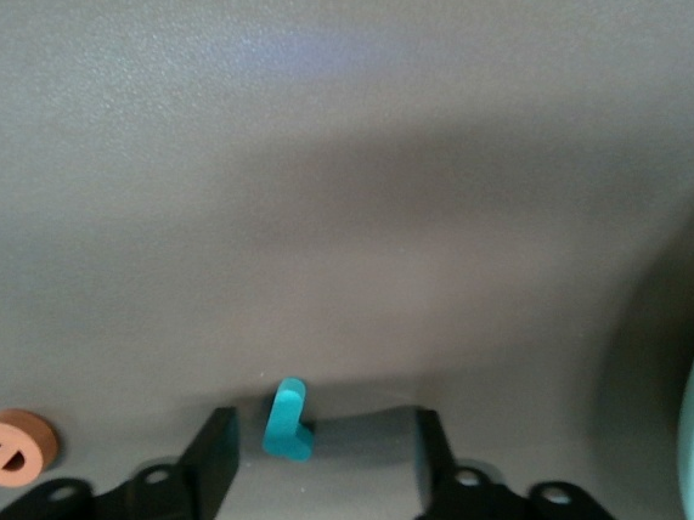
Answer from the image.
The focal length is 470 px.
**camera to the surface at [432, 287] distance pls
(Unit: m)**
0.142

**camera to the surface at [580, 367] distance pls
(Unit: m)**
0.147

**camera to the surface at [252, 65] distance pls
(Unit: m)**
0.126

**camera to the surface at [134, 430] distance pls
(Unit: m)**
0.161

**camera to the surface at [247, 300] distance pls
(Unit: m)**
0.146

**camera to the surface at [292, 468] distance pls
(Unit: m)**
0.163

